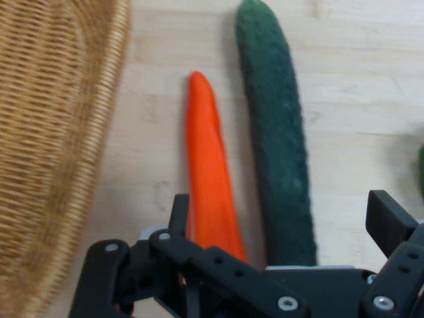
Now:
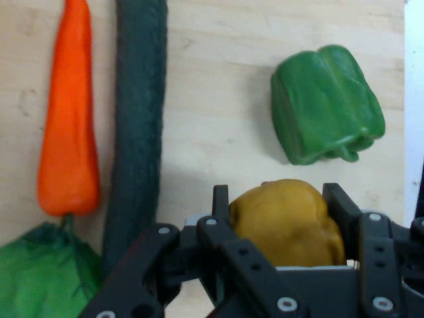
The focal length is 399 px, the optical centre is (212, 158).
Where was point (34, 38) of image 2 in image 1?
[160, 126]
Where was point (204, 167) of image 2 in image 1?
[353, 253]
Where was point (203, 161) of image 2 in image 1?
[351, 246]
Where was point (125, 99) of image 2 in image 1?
[274, 190]
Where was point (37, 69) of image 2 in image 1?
[166, 159]
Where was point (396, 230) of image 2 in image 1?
out of view
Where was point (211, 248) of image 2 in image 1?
on the gripper
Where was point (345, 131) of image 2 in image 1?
out of view
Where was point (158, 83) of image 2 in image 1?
[306, 168]
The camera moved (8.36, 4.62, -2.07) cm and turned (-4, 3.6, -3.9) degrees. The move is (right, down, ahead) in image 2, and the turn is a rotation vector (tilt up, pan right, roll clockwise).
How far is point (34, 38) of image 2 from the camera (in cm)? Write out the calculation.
Match in image 1: (160, 126)
Lens distortion: small
With the camera's turn undone = (160, 126) rotated by (4, -3.6, 3.9) degrees = (137, 93)
Shift in x = 137 − 34 = 103 px
Pixels from centre = 137 − 212 = -75 px
Depth = (focal length × move right − pixels from centre × move ahead) / shift = (399 × 8.36 − (-75) × (-2.07)) / 103 = (3335.64 − 155.25) / 103 = 3180.39 / 103 = 30.9 cm
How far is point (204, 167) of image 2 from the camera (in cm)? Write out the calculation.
Match in image 1: (353, 253)
Lens distortion: small
With the camera's turn undone = (353, 253) rotated by (4, -3.6, 3.9) degrees = (318, 231)
Shift in x = 318 − 204 = 114 px
Pixels from centre = 318 − 212 = 106 px
Depth = (focal length × move right − pixels from centre × move ahead) / shift = (399 × 8.36 − 106 × (-2.07)) / 114 = (3335.64 − (-219.42)) / 114 = 3555.06 / 114 = 31.2 cm
